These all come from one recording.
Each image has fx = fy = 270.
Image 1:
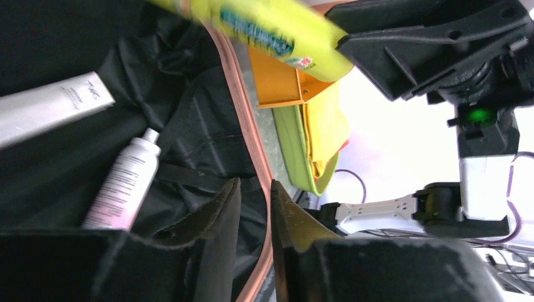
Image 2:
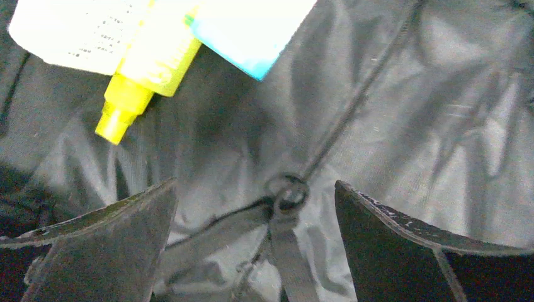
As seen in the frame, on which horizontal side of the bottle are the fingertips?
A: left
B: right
B
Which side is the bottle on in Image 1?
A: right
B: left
B
